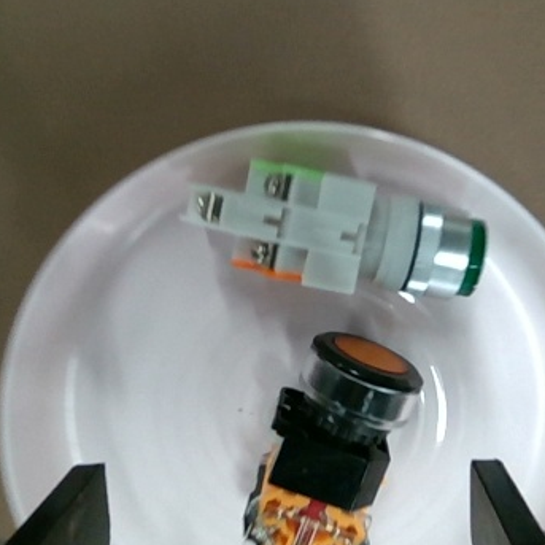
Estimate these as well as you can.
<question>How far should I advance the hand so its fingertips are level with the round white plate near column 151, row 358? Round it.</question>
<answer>0.03 meters</answer>
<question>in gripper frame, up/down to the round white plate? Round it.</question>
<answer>0.02 meters up</answer>
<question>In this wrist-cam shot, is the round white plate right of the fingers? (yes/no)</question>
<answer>No</answer>
